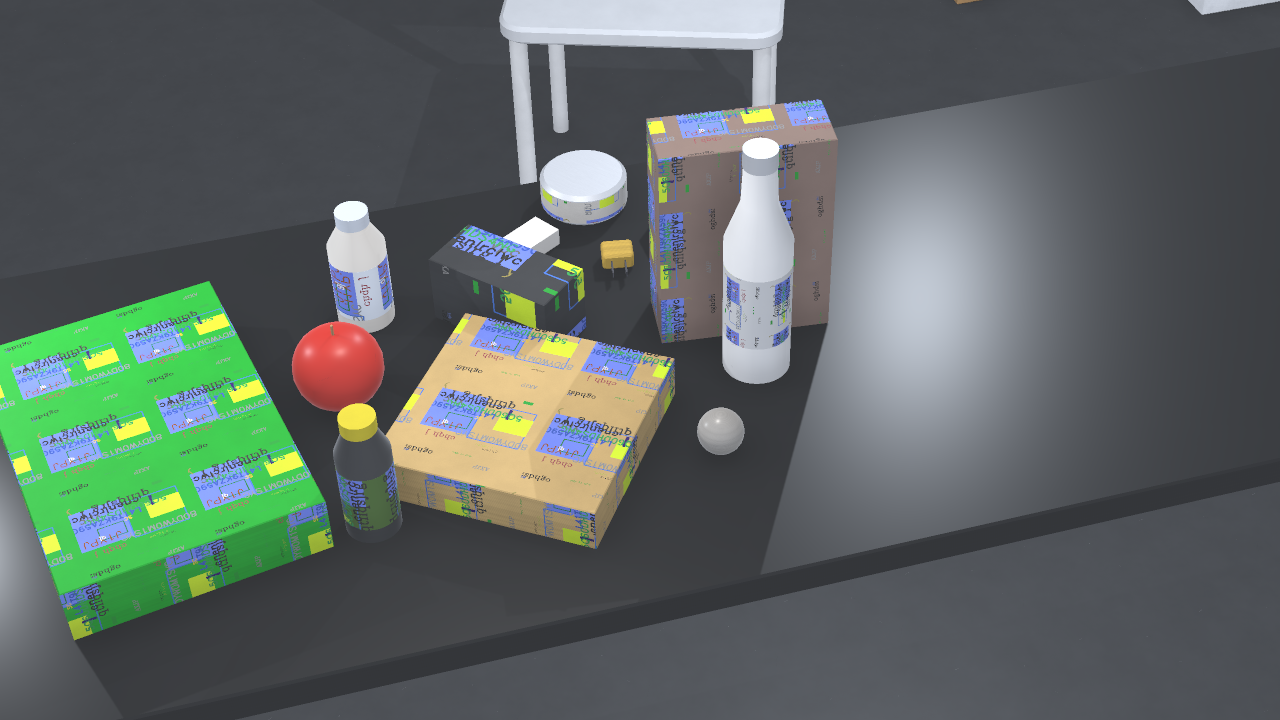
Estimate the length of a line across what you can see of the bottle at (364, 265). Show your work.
True size ~ 5.1 cm
Opposite edges: (330, 271), (387, 262)
Size in the image = sqrt((387 - 330)**2 + (271 - 262)**2) = 58 px
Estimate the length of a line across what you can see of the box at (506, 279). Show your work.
True size ~ 14.1 cm
Opposite edges: (430, 272), (583, 286)
Size in the image = sqrt((583 - 430)**2 + (286 - 272)**2) = 154 px
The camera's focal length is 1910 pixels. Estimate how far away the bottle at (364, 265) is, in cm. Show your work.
Depth = focal length * true size / size in the image = 1910 * 5.1 / 58 = 167.9 cm
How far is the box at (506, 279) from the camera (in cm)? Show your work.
Depth = focal length * true size / size in the image = 1910 * 14.1 / 154 = 174.9 cm
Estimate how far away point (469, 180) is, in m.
3.43
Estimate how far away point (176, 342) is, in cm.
166.4
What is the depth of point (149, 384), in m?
1.62
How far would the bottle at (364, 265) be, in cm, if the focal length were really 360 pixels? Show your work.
Depth = focal length * true size / size in the image = 360 * 5.1 / 58 = 31.7 cm
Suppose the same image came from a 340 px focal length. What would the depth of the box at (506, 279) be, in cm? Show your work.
Depth = focal length * true size / size in the image = 340 * 14.1 / 154 = 31.1 cm
